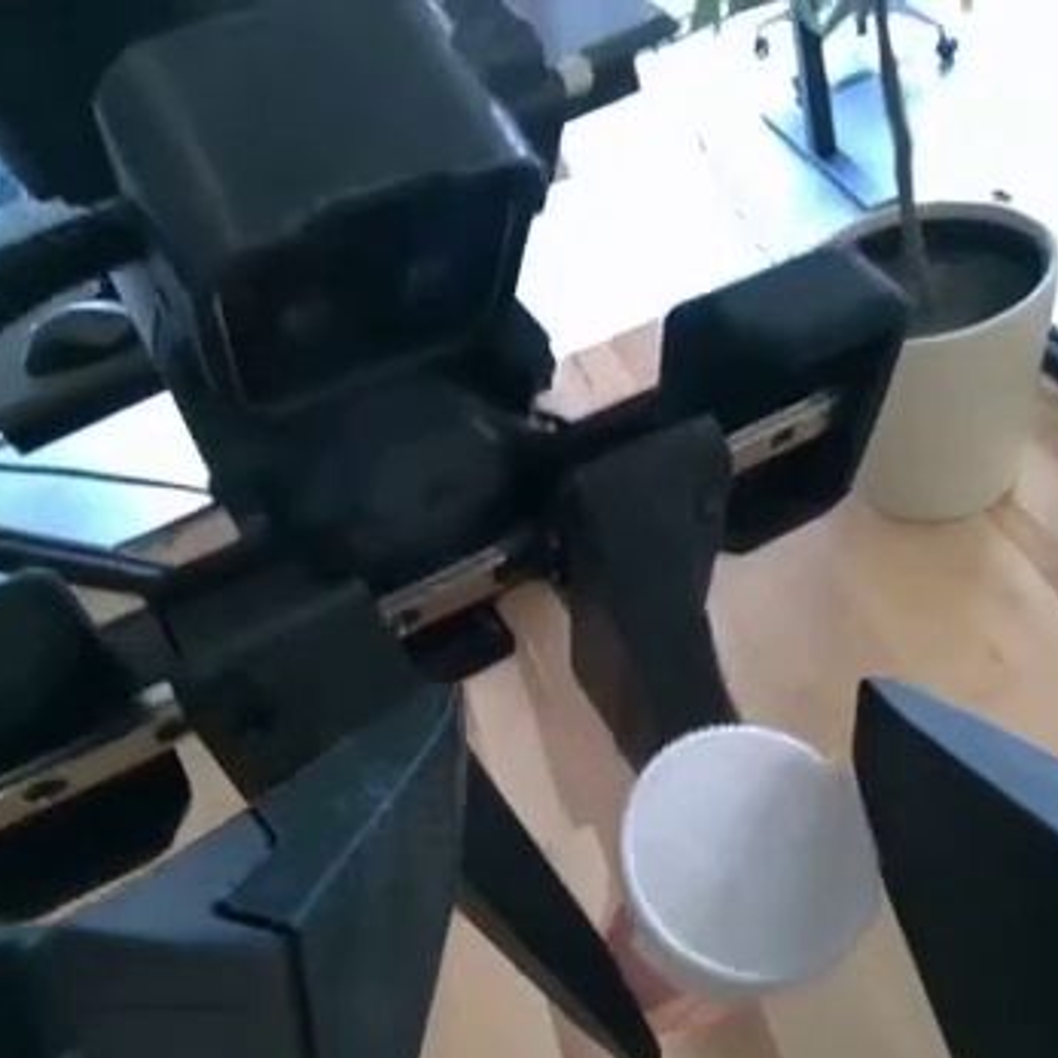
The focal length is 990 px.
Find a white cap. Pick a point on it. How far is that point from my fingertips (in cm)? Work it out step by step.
Where the fingertips would meet: at (681, 718), depth ~ 10.9 cm
White cap: at (751, 873), depth ~ 10.4 cm
Forward = object depth - fingertip depth = 10.4 - 10.9 = -0.5 cm
Right of the fingertips ~ 0.7 cm
Down from the fingertips ~ 1.5 cm
Straight-line distance = sqrt(forward**2 + right**2 + down**2) = sqrt((-0.5)**2 + 0.7**2 + 1.5**2) = 1.7 cm
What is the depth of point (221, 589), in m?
0.150
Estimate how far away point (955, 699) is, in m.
0.492
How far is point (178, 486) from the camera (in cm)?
82.0
